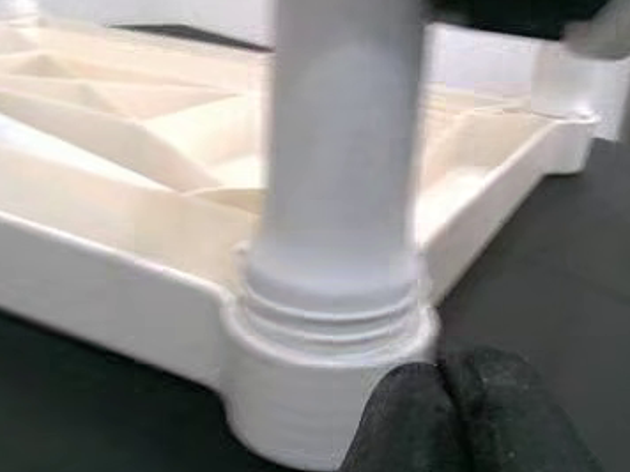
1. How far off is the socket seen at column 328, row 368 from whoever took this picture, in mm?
193
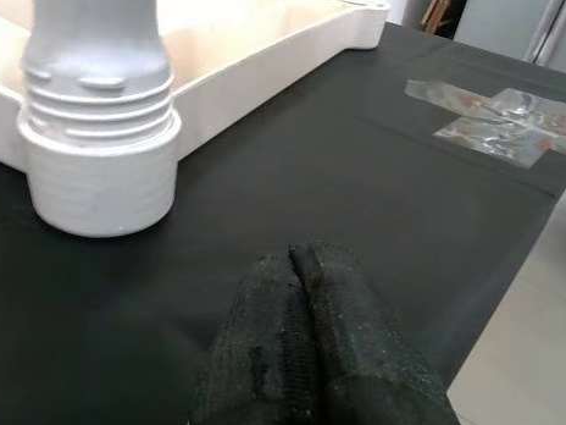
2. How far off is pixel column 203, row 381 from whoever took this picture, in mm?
64
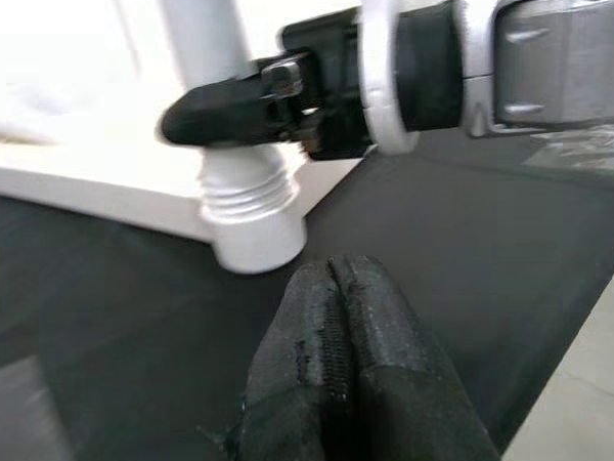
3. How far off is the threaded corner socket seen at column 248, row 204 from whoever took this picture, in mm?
260
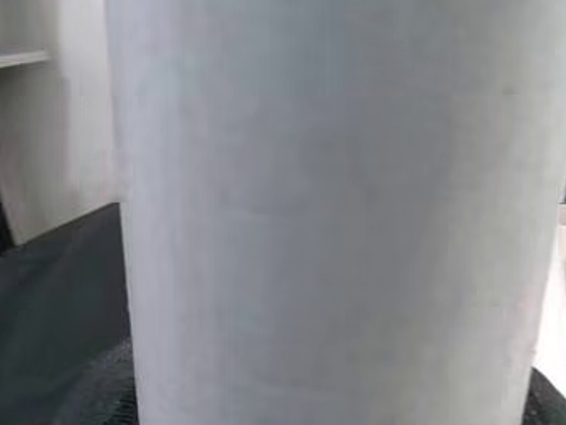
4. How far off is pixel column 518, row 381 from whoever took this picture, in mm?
57
